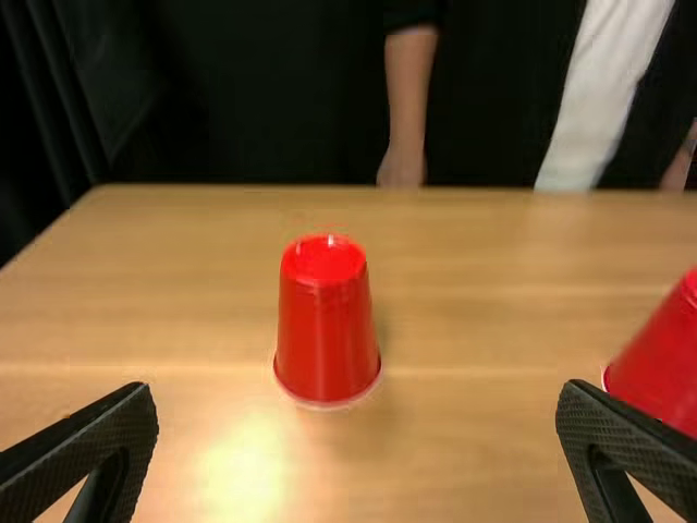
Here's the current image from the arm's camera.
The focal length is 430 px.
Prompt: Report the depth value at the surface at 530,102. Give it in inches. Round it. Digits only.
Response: 24

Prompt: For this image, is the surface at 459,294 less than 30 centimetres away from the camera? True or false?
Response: False.

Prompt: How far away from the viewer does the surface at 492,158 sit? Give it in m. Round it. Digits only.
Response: 0.68

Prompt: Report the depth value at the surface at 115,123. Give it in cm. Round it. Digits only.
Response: 66

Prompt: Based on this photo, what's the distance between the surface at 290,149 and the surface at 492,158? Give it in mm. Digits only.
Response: 325

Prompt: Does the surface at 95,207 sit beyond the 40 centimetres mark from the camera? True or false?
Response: True.

